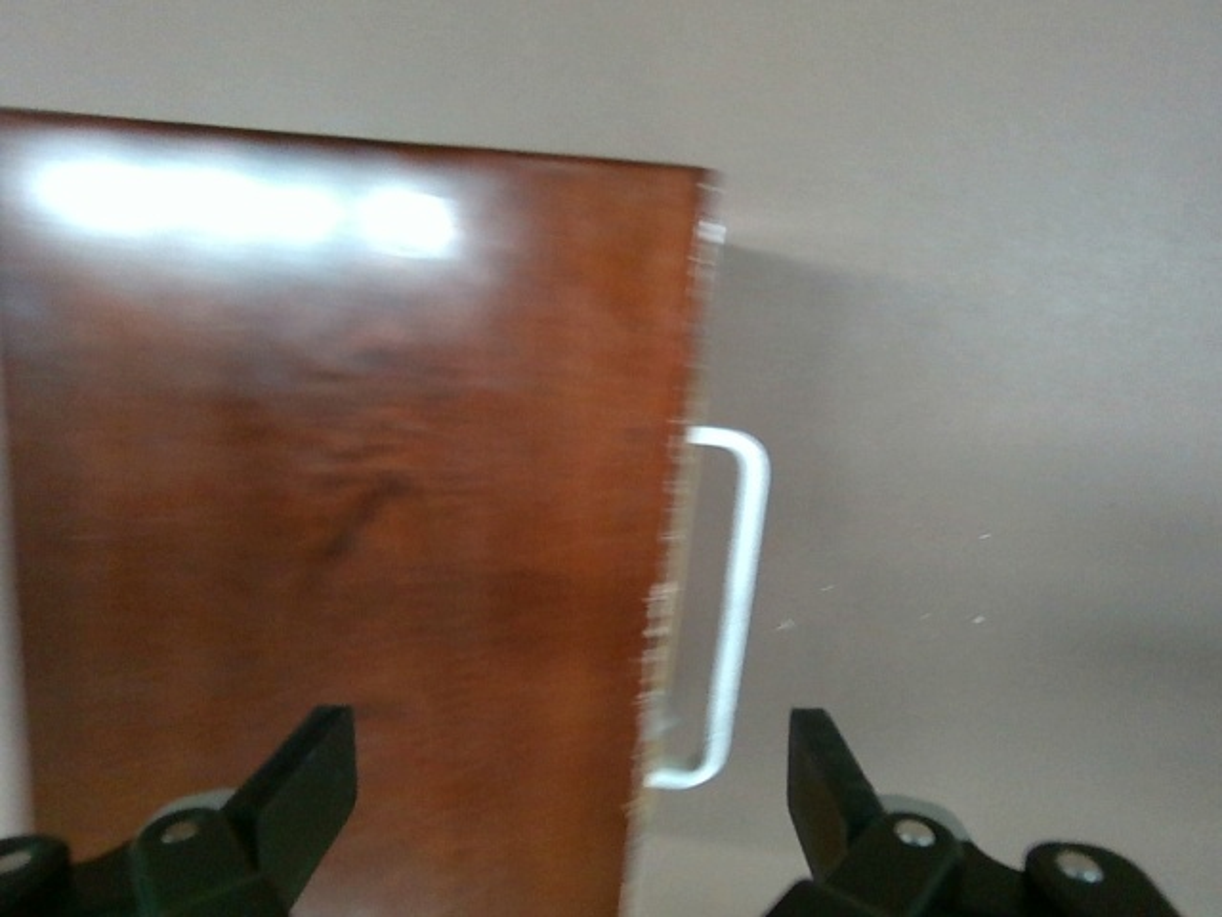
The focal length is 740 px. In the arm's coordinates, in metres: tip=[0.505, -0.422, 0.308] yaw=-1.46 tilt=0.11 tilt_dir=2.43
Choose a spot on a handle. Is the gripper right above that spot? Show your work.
Handle: pixel (745, 447)
Where the gripper would land: (611, 595)
Gap right in the picture ≈ 0.065 m
Gap up in the picture ≈ 0.023 m
Picture right, in the arm's axes = (cos(yaw), sin(yaw)) = (cos(-1.46), sin(-1.46)) = (0.111, -0.994)
Picture up, in the arm's axes = (-sin(yaw), cos(yaw)) = (0.994, 0.111)
Move = gap right × picture right + gap up × picture up = 0.065 × (0.111, -0.994) + 0.023 × (0.994, 0.111) = (0.030, -0.062) m
New position = tip + move = (0.505, -0.422) + (0.030, -0.062) = (0.535, -0.484) m
Length of the move = √(0.030² + (-0.062)²) = 0.069 m
Lined up (within 0.02 m)? 0.069 ≥ 0.02, so no
